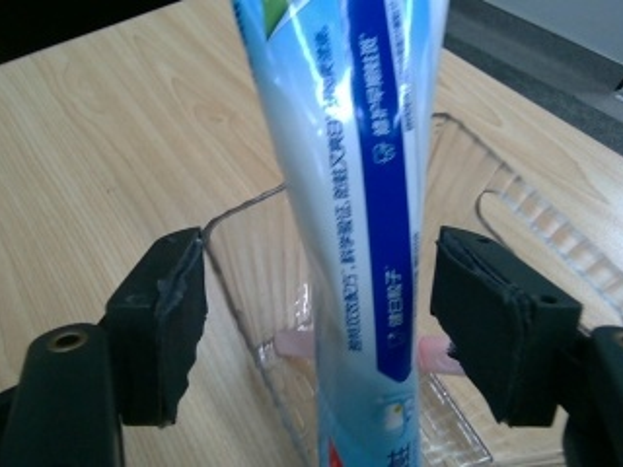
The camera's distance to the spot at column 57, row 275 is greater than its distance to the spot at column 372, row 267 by 0.12 m.
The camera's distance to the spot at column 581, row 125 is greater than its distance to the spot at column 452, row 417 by 1.05 m.
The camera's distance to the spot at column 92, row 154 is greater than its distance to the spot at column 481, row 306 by 0.20 m.
